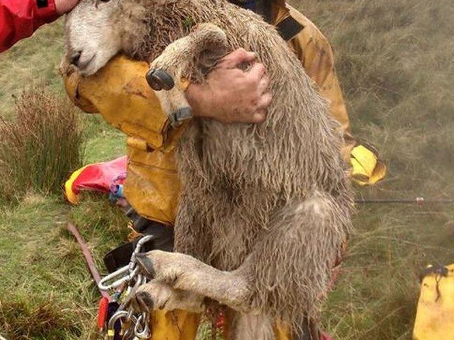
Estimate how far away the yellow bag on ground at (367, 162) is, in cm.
336.5
